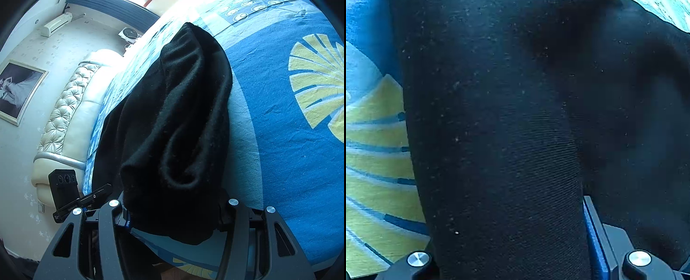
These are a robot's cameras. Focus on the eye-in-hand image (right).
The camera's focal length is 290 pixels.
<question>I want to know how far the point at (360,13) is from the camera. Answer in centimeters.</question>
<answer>About 12.8 cm</answer>
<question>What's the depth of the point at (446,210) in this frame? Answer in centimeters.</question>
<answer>About 7.8 cm</answer>
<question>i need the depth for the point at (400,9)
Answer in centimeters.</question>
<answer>About 9.8 cm</answer>
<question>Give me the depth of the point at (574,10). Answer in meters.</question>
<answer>About 0.158 m</answer>
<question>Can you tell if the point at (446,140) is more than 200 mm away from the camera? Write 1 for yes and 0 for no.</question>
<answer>0</answer>
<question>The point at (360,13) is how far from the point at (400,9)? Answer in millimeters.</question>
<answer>About 52 mm</answer>
